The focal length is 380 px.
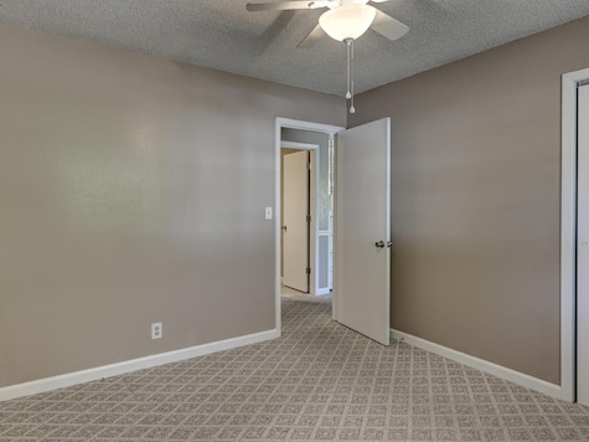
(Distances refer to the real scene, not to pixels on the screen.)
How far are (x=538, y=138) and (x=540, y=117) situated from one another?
0.14m

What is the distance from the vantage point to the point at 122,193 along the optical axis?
2.72 m

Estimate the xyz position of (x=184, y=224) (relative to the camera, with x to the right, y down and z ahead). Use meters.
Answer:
(-0.91, 0.03, 3.03)

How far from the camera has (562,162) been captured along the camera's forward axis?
2521 mm

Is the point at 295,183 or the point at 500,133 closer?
the point at 500,133

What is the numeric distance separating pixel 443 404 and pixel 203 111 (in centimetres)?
277

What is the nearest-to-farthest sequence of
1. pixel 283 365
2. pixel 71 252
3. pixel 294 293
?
pixel 71 252
pixel 283 365
pixel 294 293

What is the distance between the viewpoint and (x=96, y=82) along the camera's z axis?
8.56ft

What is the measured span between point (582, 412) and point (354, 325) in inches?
72.3

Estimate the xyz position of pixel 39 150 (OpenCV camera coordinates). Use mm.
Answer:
(-1697, -464, 2389)

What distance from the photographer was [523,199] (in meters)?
2.71

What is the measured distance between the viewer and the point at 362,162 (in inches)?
143

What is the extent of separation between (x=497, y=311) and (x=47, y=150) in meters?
3.37

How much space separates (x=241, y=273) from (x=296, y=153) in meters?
2.97

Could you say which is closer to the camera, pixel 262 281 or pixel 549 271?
pixel 549 271

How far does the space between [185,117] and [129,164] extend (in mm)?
608

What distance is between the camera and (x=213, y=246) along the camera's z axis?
10.5ft

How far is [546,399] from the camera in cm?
254

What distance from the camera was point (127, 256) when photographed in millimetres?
2749

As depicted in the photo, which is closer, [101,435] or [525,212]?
[101,435]

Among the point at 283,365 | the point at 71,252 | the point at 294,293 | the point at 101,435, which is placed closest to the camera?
the point at 101,435

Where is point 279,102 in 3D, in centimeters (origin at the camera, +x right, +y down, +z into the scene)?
(-15, -112, 356)

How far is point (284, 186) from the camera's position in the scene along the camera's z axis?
611 centimetres
